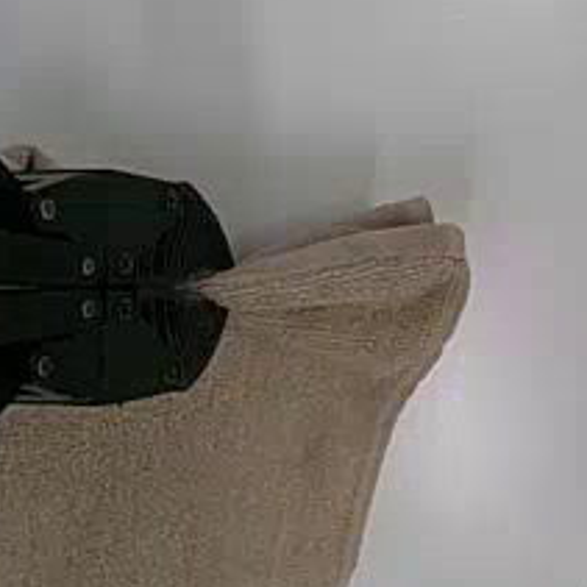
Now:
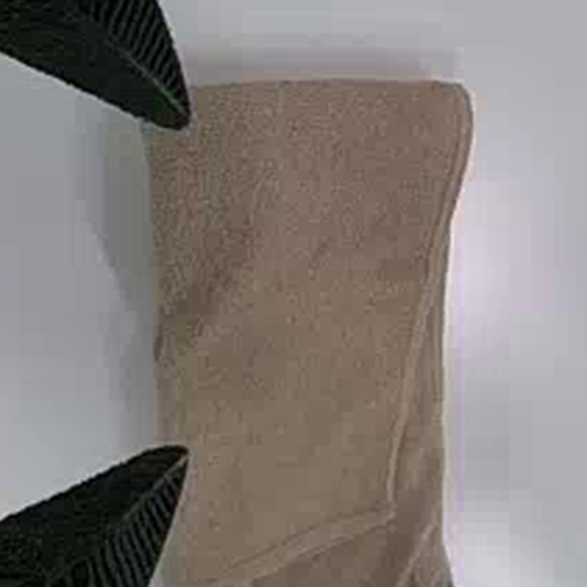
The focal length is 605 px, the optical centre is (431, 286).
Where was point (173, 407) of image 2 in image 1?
out of view
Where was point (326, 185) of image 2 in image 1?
out of view
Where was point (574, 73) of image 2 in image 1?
[497, 516]
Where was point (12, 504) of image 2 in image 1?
out of view
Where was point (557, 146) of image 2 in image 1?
[464, 580]
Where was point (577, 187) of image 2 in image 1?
out of view
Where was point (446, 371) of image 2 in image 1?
out of view
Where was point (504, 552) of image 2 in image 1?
out of view
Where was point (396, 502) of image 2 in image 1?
out of view
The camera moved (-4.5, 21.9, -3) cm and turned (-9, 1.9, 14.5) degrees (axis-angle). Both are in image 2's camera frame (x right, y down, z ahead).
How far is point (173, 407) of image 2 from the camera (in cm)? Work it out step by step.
Match in image 1: out of view, so can't triangulate
Estimated depth: about 32.0 cm
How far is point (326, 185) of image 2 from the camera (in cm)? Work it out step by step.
Match in image 1: out of view, so can't triangulate
Estimated depth: about 31.1 cm
